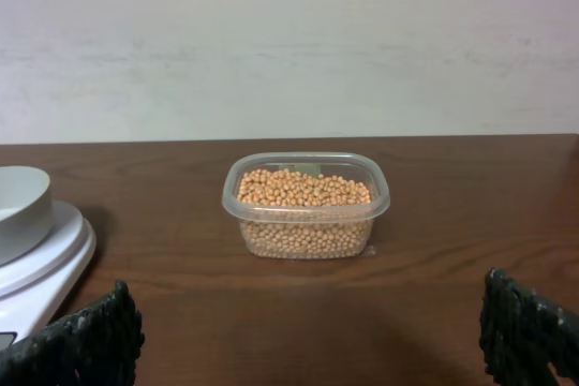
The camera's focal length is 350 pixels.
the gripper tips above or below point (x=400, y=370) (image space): above
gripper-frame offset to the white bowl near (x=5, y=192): left: 0.297 m / down: 0.074 m / forward: 0.239 m
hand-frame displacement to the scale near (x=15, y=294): left: 0.236 m / down: 0.124 m / forward: 0.149 m
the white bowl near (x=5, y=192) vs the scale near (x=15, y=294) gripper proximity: the scale
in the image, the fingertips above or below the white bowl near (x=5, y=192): below
